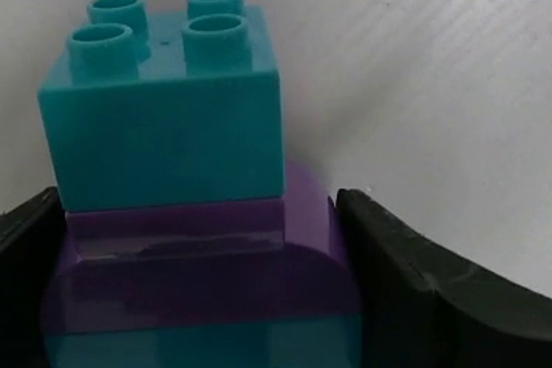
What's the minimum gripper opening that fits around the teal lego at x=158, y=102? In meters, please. 0.036 m.
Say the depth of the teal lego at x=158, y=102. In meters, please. 0.090 m.
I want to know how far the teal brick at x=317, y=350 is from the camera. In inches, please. 4.3 in.
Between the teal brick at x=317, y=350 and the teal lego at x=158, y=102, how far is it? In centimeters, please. 5.5 cm.
